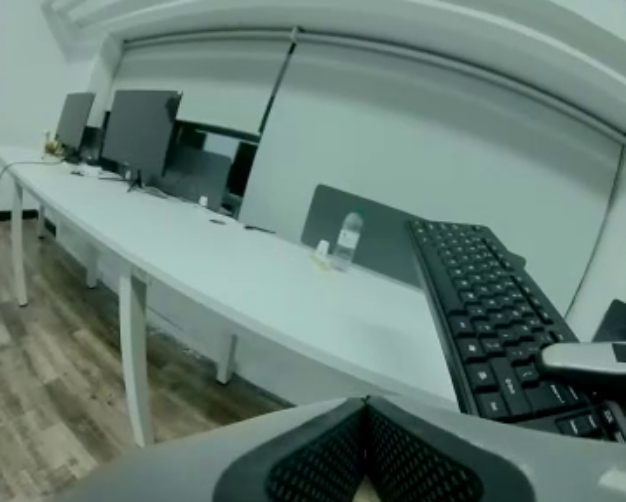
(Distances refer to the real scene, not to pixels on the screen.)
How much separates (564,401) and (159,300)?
1735 mm

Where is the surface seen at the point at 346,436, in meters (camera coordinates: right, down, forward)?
(0.010, 0.068, 0.084)

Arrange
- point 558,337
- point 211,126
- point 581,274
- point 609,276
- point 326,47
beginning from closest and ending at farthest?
point 558,337 < point 609,276 < point 581,274 < point 326,47 < point 211,126

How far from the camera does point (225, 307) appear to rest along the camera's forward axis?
1.472ft

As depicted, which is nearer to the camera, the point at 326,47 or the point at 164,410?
the point at 164,410

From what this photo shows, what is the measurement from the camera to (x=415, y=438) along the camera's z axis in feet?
0.214

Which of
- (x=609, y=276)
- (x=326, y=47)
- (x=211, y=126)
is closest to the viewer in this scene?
(x=609, y=276)

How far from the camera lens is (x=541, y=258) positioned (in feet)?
2.891

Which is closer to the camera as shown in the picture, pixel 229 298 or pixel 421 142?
pixel 229 298

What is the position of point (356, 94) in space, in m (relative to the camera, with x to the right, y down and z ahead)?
(0.185, -0.756, 1.160)

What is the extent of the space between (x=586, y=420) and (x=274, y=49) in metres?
1.809

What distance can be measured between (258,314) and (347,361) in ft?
0.558

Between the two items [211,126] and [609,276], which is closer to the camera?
[609,276]

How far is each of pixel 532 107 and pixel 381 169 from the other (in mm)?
773

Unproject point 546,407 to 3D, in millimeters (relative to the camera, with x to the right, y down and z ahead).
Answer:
(158, 111, 120)

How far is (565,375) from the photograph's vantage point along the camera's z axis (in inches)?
5.05

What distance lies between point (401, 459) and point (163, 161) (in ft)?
4.283

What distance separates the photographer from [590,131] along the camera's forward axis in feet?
2.412

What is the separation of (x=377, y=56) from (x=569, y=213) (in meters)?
1.175

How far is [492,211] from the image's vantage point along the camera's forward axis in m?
0.958

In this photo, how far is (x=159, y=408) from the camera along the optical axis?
37.43 inches

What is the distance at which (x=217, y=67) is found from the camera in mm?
1486

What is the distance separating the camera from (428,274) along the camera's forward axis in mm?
261
